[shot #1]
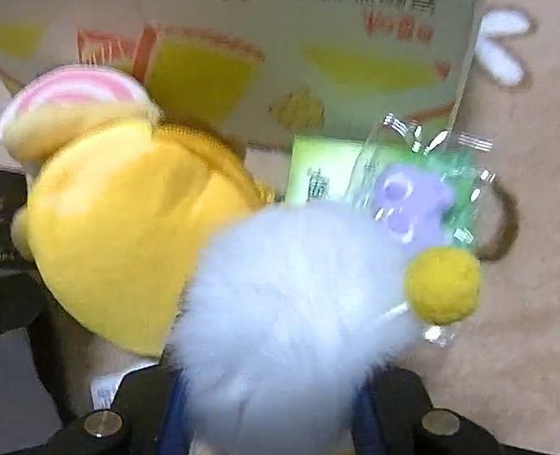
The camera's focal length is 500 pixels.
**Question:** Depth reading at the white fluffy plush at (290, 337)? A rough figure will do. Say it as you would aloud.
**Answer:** Nine centimetres

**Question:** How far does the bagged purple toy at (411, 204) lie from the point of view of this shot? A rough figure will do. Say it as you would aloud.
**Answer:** Seventeen centimetres

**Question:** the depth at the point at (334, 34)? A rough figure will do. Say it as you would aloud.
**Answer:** Sixteen centimetres

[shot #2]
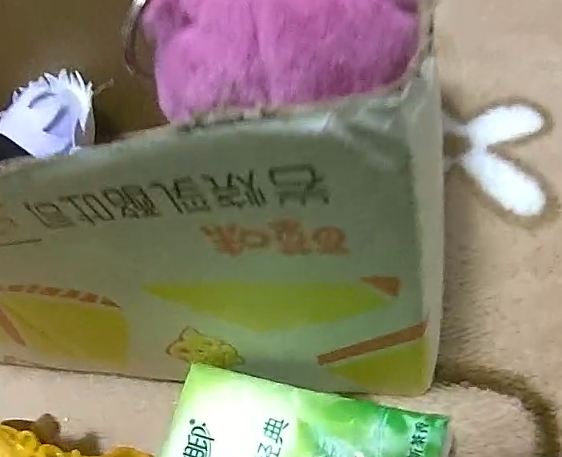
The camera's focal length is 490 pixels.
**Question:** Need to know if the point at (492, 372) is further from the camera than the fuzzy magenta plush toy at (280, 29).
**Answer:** Yep

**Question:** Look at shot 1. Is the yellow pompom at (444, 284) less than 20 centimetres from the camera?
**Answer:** Yep

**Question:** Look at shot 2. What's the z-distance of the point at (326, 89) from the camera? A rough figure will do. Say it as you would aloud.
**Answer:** Eight centimetres

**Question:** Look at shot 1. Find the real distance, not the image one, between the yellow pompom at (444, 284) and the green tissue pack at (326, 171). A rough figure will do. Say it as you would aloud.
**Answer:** Eleven centimetres

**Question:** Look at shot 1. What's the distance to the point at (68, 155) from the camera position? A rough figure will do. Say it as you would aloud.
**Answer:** Fourteen centimetres

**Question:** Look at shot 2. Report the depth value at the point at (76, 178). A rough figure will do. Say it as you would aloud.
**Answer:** Eight centimetres

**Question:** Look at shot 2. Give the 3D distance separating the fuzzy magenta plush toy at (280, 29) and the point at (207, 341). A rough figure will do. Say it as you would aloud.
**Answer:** Eight centimetres

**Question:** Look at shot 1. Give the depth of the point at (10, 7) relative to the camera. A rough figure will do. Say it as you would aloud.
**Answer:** Eighteen centimetres

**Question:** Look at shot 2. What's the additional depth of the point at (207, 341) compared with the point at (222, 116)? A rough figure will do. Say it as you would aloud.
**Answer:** Six centimetres

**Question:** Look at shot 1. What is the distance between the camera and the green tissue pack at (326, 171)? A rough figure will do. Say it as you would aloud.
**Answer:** Nineteen centimetres

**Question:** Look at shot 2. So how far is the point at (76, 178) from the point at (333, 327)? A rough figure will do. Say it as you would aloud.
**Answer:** Six centimetres

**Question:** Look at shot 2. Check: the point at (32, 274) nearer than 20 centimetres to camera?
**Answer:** Yep

